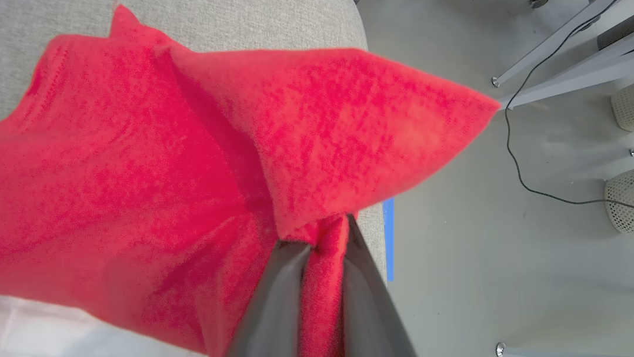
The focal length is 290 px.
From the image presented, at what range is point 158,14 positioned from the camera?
19.5 centimetres

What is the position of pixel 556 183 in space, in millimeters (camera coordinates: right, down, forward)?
(847, 18, 1026)

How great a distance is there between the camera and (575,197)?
1.051 m

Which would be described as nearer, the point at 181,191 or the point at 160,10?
the point at 181,191

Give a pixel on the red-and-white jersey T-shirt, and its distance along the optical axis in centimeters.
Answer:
(109, 171), 13.5 centimeters

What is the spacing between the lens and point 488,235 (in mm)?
874

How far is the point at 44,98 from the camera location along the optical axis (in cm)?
13.5

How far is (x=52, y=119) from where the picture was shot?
134mm

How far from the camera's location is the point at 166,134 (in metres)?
0.148

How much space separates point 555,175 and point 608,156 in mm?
372

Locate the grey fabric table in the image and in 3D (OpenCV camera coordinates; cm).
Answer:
(228, 1), at (-7.1, -14.1, 22.5)

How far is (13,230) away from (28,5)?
5.48 inches

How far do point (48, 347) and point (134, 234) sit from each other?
0.228ft

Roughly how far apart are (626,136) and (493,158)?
0.833 meters

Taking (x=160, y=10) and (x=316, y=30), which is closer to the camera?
(x=160, y=10)

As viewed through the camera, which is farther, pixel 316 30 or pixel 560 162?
pixel 560 162

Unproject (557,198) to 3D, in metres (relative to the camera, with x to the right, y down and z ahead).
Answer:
(0.841, 0.069, 1.016)

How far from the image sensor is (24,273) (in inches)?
4.64

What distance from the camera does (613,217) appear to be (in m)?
1.098
